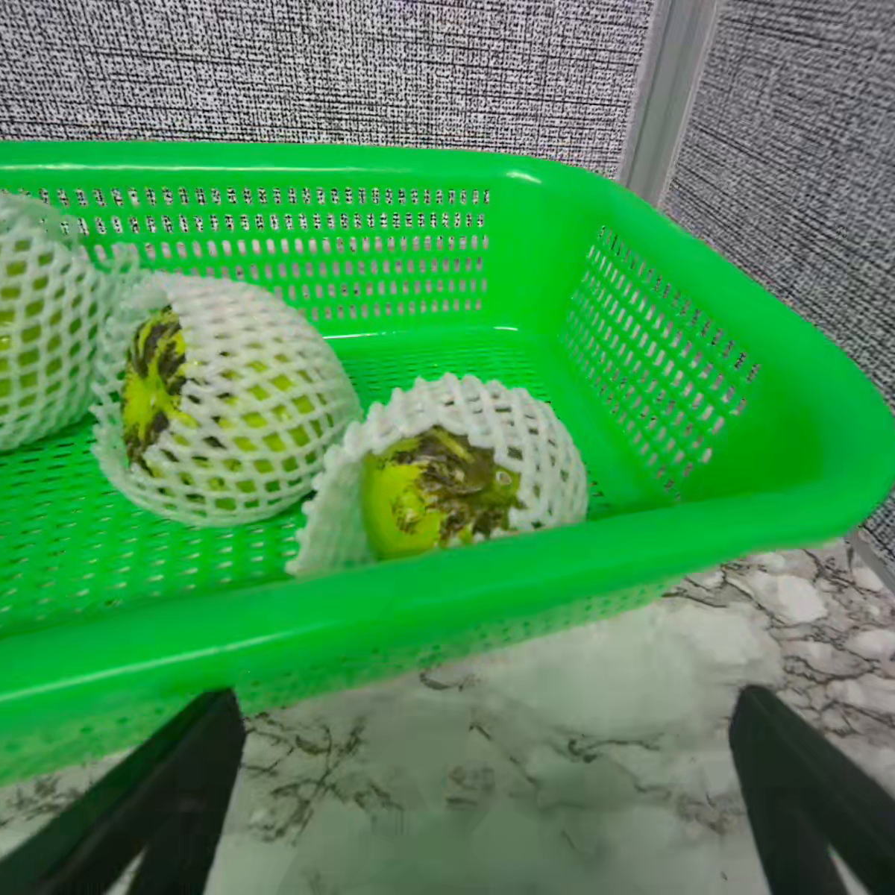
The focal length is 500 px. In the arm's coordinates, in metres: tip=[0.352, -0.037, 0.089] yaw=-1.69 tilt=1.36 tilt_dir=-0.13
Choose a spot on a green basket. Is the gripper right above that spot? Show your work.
Green basket: pixel (18, 617)
Where the gripper would land: (474, 855)
Offset right in the image ≈ -0.163 m
Offset up in the image ≈ 0.054 m
Image right, in the arm's axes = (cos(yaw), sin(yaw)) = (cos(-1.69), sin(-1.69)) = (-0.119, -0.993)
Image up, in the arm's axes = (-sin(yaw), cos(yaw)) = (0.993, -0.119)
Move = offset right × image right + offset up × image up = -0.163 × (-0.119, -0.993) + 0.054 × (0.993, -0.119) = (0.073, 0.155) m
Goal = tip + move = (0.352, -0.037) + (0.073, 0.155) = (0.425, 0.118) m
Distance to move = √(0.073² + 0.155²) = 0.171 m
Lined up (within 0.02 m)? 0.171 ≥ 0.02, so no
